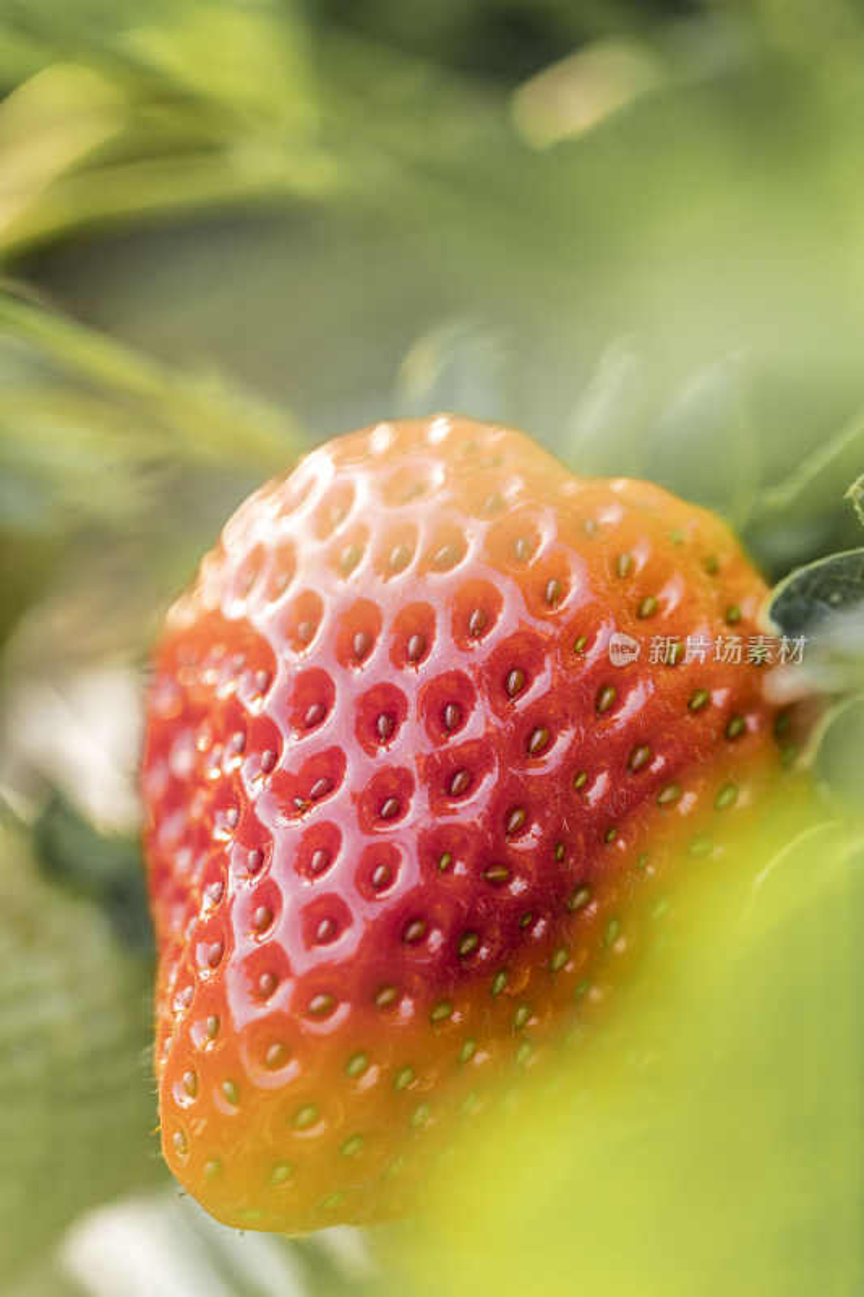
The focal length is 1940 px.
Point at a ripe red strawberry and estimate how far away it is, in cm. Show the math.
Location: (422, 793)
Opposite edges: (221, 1215), (564, 475)
Size in the image = sqrt((564 - 221)**2 + (1215 - 475)**2) = 816 px
Actual size ~ 4.1 cm
Distance from the camera = focal length * actual size / size in the image = 1940 * 4.1 / 816 = 9.7 cm
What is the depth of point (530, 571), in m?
0.099
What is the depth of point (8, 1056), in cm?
12.7
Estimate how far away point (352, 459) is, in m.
0.106
